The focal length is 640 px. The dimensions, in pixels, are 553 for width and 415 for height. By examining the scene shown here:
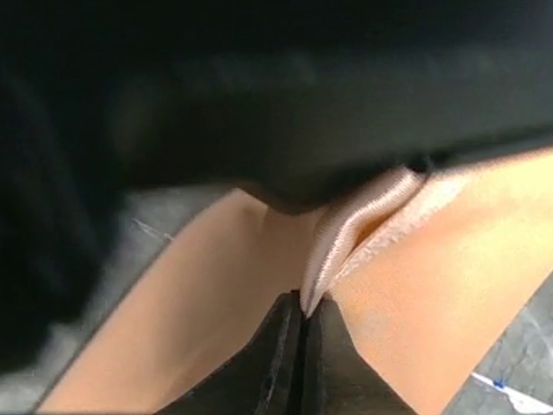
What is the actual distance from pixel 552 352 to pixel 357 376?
126 mm

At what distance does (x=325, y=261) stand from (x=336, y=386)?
49 millimetres

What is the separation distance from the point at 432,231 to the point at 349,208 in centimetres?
2.3

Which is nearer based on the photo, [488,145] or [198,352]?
[488,145]

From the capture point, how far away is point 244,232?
0.15 metres

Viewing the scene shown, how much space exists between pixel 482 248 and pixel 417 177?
30 millimetres

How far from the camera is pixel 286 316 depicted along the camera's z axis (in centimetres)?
12.5

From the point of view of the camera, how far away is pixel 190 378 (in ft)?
0.49

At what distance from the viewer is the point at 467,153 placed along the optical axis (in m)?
0.06

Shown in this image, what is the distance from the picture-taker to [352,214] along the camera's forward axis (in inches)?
5.32

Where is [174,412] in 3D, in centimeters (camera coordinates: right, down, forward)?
(-1.3, 2.6, 8.1)

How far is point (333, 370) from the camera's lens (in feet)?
0.32

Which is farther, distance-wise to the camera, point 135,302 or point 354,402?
point 135,302

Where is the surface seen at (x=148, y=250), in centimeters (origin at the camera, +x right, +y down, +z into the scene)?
(-3.1, 1.1, 15.7)

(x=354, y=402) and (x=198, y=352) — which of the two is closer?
(x=354, y=402)

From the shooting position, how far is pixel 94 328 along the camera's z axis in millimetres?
156

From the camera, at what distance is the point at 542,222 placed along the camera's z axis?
15.1 centimetres

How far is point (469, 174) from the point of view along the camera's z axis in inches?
5.59

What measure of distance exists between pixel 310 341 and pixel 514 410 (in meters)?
0.12

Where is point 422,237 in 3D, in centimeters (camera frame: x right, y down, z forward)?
(3.4, 0.7, 14.5)

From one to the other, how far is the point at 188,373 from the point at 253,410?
0.236 feet
